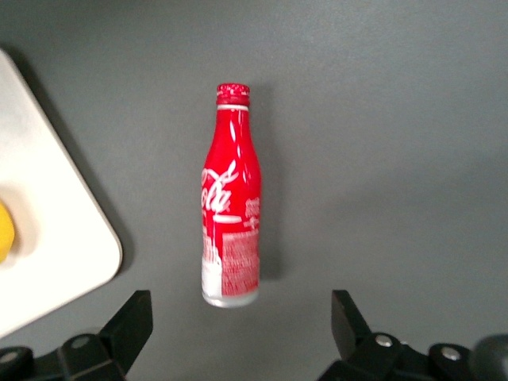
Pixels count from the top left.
**Question:** I need the length of the bottle located at [230, 222]. Answer in cm.
**Answer:** ~18.5 cm

**Question:** I need the length of the red cap located at [233, 92]. Answer in cm.
**Answer:** ~2.7 cm

**Question:** Depth-wise, which is further back, the cream tray located at [55, 238] or the bottle located at [230, 222]?
**Answer:** the cream tray

**Question:** Report the depth value at the red cap located at [233, 92]. Answer in cm.
**Answer:** ~24.6 cm

**Question:** Would you mind estimating how wide the red cap located at [233, 92] is? Answer in cm.
**Answer:** ~1.8 cm

**Question:** What would you say the width of the bottle located at [230, 222] is? Answer in cm.
**Answer:** ~4.9 cm

